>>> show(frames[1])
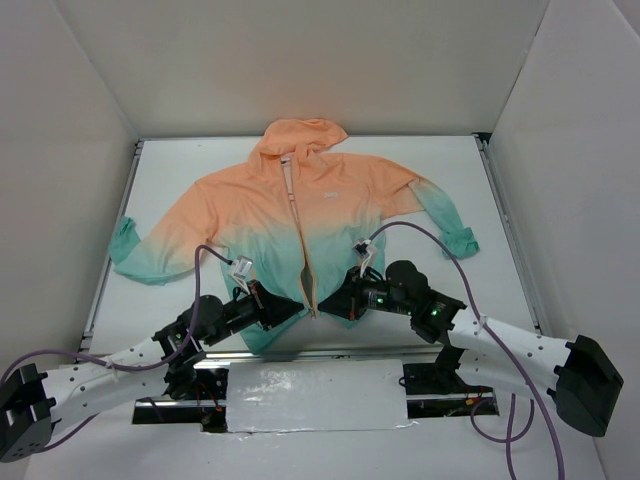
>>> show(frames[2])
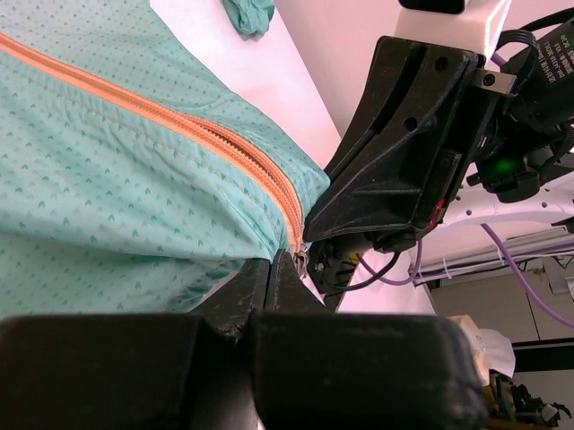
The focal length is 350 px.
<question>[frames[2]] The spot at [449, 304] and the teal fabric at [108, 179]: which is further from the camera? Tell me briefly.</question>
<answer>The spot at [449, 304], by depth.</answer>
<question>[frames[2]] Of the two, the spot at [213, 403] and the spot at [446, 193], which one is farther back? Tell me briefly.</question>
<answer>Probably the spot at [446, 193].</answer>
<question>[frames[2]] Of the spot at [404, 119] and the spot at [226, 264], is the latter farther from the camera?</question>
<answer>nope</answer>
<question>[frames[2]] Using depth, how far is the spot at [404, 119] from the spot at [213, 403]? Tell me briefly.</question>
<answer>Around 0.166 meters.</answer>
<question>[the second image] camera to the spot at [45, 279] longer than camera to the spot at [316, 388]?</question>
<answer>yep</answer>
